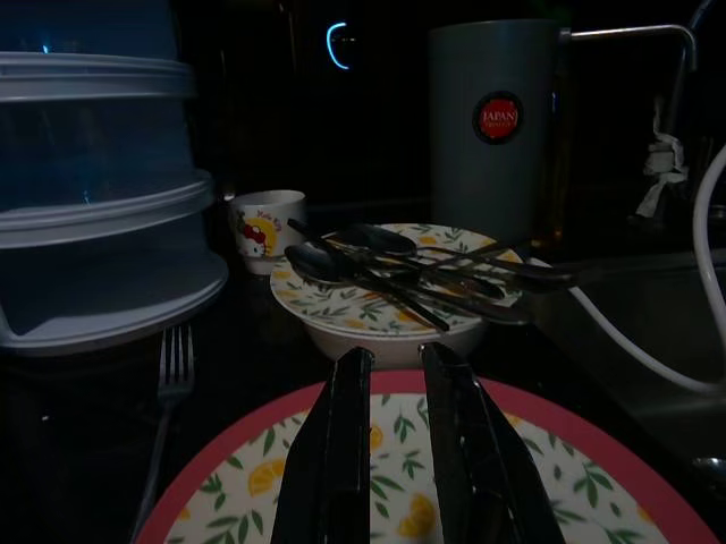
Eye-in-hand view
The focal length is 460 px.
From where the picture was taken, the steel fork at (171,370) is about 33.0 cm away.
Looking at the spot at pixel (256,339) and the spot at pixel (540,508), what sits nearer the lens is the spot at pixel (540,508).
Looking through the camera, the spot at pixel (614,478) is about 20.4 cm away.
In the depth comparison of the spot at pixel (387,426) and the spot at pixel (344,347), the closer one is the spot at pixel (387,426).
